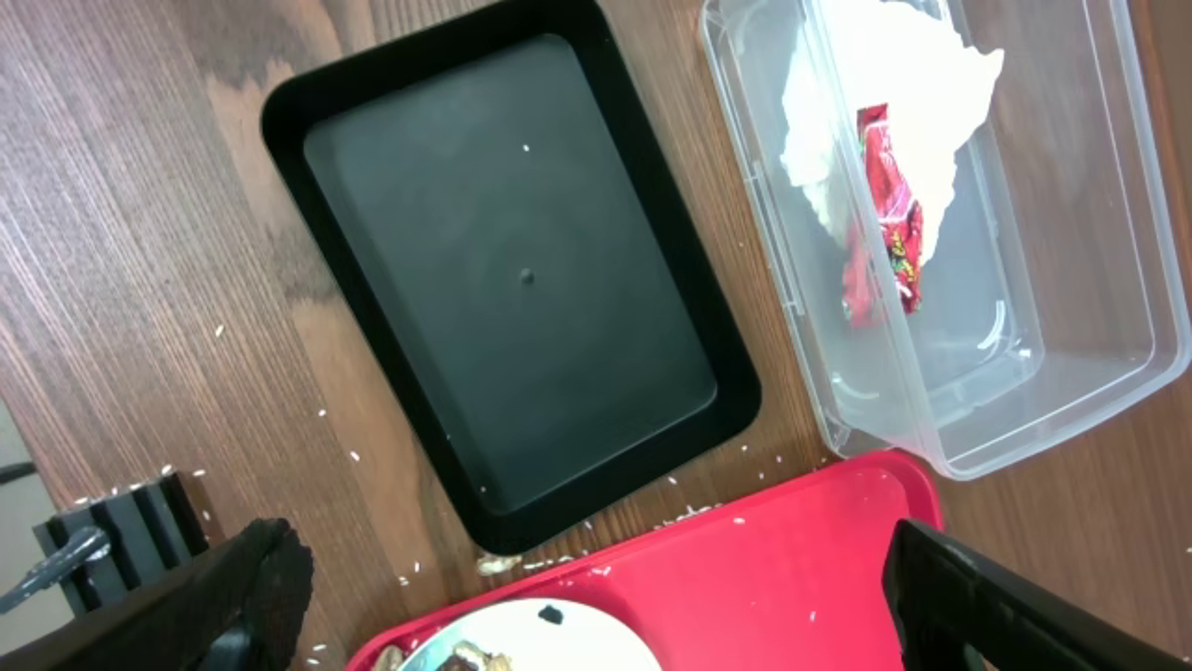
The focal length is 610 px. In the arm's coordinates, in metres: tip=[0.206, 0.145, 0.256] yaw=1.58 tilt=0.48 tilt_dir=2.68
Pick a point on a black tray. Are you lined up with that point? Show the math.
Black tray: pixel (466, 150)
Spot straight below the gripper: (490, 378)
Gap right in the picture ≈ -0.014 m
Gap up in the picture ≈ 0.131 m
Picture right, in the arm's axes = (cos(yaw), sin(yaw)) = (cos(1.58), sin(1.58)) = (-0.009, 1.000)
Picture up, in the arm's axes = (-sin(yaw), cos(yaw)) = (-1.000, -0.009)
Move = gap right · picture right + gap up · picture up = -0.014 · (-0.009, 1.000) + 0.131 · (-1.000, -0.009) = (-0.131, -0.015) m
Target = tip + move = (0.206, 0.145) + (-0.131, -0.015) = (0.075, 0.130) m
Distance to move = √((-0.131)² + (-0.015)²) = 0.132 m
Lined up (within 0.02 m)? 0.132 ≥ 0.02, so no
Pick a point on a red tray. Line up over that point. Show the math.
Red tray: pixel (742, 588)
Spot straight below the gripper: (490, 378)
Gap right in the picture ≈ 0.165 m
Gap up in the picture ≈ -0.144 m
Picture right, in the arm's axes = (cos(yaw), sin(yaw)) = (cos(1.58), sin(1.58)) = (-0.009, 1.000)
Picture up, in the arm's axes = (-sin(yaw), cos(yaw)) = (-1.000, -0.009)
Move = gap right · picture right + gap up · picture up = 0.165 · (-0.009, 1.000) + (-0.144) · (-1.000, -0.009) = (0.143, 0.166) m
Target = tip + move = (0.206, 0.145) + (0.143, 0.166) = (0.349, 0.311) m
Distance to move = √(0.143² + 0.166²) = 0.219 m
Lined up before the move (within 0.02 m)? 0.219 ≥ 0.02, so no
